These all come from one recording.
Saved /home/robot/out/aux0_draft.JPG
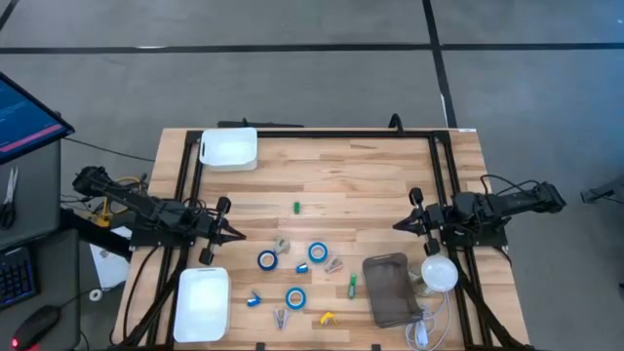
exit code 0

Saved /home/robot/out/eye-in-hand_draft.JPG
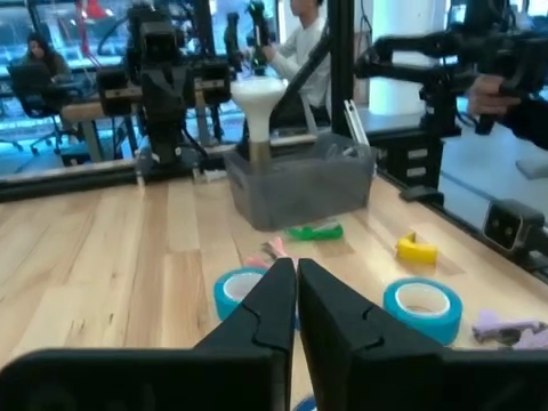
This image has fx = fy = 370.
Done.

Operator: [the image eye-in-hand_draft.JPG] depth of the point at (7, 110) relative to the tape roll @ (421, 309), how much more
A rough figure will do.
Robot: ~135 inches
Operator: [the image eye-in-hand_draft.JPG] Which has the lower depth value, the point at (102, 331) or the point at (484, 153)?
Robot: the point at (102, 331)
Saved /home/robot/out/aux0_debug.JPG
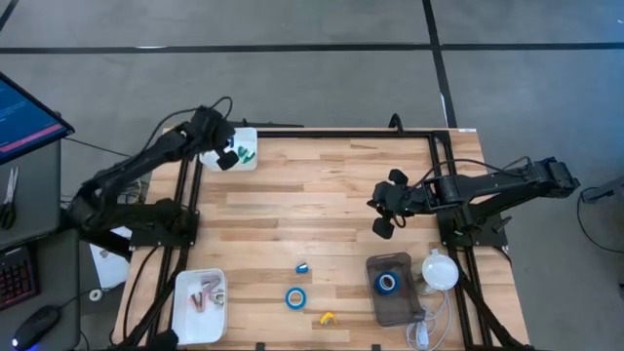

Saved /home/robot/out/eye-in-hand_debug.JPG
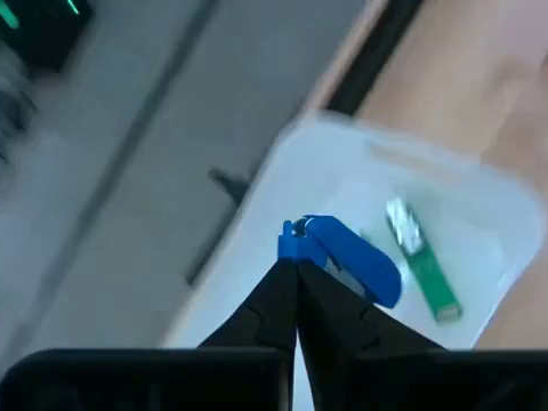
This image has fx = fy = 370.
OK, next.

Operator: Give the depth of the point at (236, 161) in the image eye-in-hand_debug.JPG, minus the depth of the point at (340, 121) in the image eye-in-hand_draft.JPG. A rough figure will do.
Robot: 29 inches
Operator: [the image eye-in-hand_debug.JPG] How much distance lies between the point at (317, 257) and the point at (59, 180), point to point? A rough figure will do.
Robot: ~90 inches
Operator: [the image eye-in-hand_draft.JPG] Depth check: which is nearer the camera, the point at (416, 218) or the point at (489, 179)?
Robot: the point at (416, 218)
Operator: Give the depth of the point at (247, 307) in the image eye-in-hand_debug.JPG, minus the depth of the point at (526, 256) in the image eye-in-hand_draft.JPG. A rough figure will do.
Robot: -12 inches
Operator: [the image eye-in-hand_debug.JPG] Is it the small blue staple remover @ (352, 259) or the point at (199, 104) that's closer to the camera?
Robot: the small blue staple remover @ (352, 259)
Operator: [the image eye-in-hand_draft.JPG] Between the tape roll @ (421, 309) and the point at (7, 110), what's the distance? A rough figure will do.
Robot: ~182 inches
